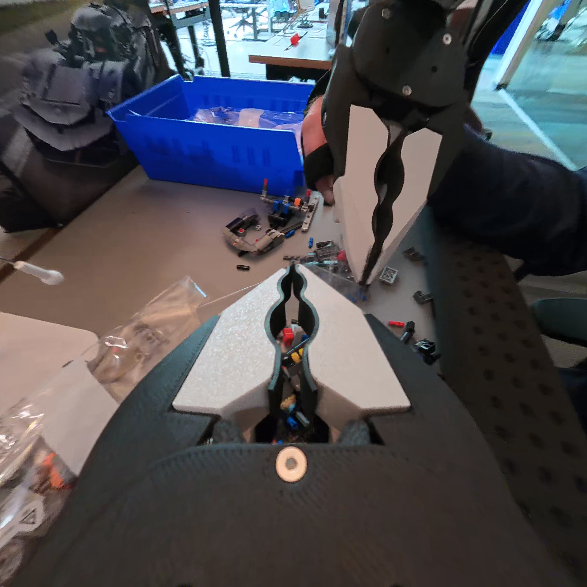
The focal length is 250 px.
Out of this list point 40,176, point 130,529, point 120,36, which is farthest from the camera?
point 120,36

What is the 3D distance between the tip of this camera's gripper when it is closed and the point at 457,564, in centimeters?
13.0

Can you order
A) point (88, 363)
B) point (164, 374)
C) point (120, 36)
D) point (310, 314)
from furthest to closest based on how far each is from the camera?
point (120, 36)
point (88, 363)
point (310, 314)
point (164, 374)

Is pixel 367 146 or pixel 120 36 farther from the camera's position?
pixel 120 36

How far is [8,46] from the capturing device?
10.73 inches

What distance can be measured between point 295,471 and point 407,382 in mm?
39

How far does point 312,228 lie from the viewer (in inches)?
14.24

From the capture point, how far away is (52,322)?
26.4cm

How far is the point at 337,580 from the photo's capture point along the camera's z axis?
0.120 feet

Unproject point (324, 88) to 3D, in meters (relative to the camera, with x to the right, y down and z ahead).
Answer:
(0.023, -0.151, 0.181)

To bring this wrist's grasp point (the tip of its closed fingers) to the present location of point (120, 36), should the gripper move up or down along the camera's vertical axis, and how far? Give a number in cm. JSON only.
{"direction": "up", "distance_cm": 39.3}

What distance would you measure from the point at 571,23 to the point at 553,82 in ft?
2.311

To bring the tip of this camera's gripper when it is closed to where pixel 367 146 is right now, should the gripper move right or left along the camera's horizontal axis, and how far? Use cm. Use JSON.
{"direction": "right", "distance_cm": 4.3}

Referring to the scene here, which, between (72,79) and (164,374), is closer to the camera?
(164,374)

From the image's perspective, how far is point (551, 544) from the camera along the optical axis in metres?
0.149

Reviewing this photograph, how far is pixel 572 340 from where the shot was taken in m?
0.359

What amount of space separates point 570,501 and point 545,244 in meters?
0.266

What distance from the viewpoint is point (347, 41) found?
4.222ft

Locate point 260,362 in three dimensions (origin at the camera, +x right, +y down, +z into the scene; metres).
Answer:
(-0.010, 0.021, 0.076)

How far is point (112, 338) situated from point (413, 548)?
0.820 feet

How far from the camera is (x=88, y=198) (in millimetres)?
391

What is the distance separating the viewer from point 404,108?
151 mm

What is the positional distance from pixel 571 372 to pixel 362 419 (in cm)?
49.8

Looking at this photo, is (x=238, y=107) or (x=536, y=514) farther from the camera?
(x=238, y=107)

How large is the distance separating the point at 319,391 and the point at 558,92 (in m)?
4.912

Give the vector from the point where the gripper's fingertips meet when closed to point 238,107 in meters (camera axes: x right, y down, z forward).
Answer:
(-0.109, -0.355, 0.338)

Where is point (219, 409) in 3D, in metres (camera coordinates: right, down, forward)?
(-0.019, 0.030, 0.063)
